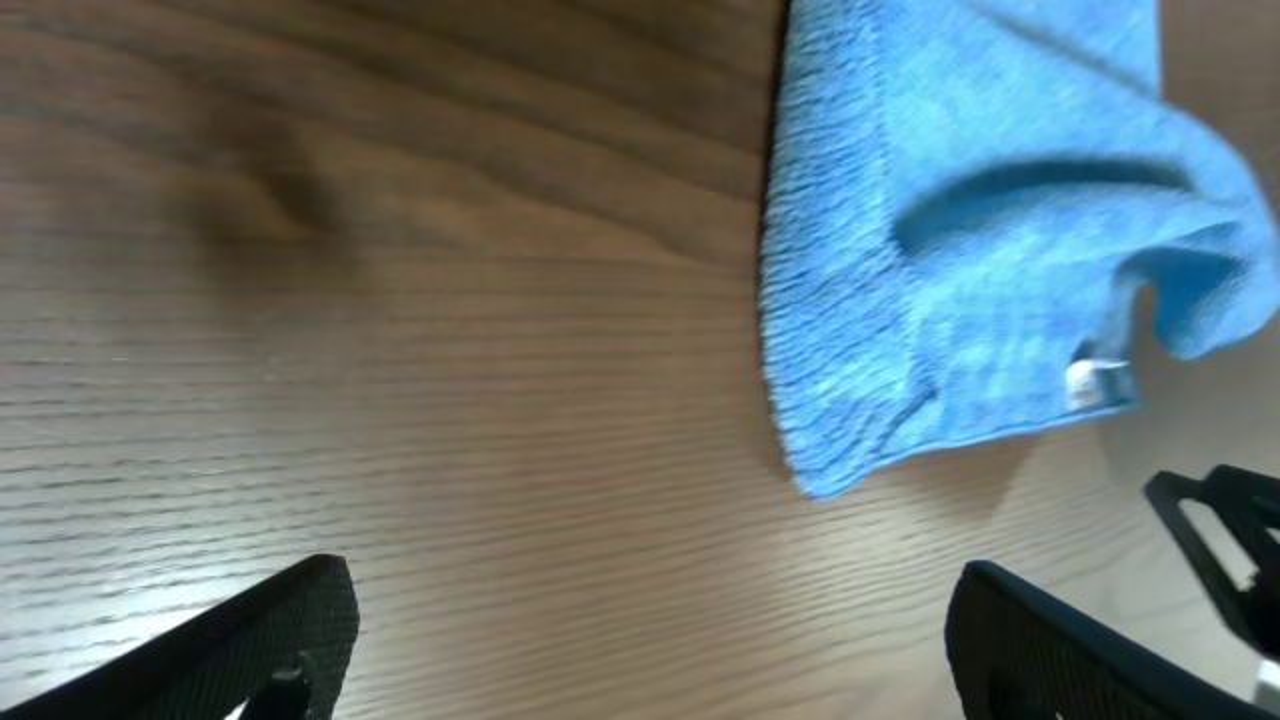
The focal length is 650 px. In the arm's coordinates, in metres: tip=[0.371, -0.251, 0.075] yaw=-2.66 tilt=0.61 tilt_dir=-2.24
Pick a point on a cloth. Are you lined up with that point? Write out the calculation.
Cloth: at (997, 189)
Where the gripper would land if it went straight down: (460, 431)
Gap right in the image ≈ 0.191 m
Gap up in the image ≈ 0.066 m
Image right, in the arm's axes = (cos(yaw), sin(yaw)) = (cos(-2.66), sin(-2.66)) = (-0.886, -0.463)
Image up, in the arm's axes = (-sin(yaw), cos(yaw)) = (0.463, -0.886)
Move = gap right * image right + gap up * image up = 0.191 * (-0.886, -0.463) + 0.066 * (0.463, -0.886) = (-0.139, -0.147) m
Goal = tip + move = (0.371, -0.251) + (-0.139, -0.147) = (0.232, -0.398) m
Length of the move = sqrt((-0.139)^2 + (-0.147)^2) = 0.202 m
Lined up (within 0.02 m)? 0.202 >= 0.02, so no
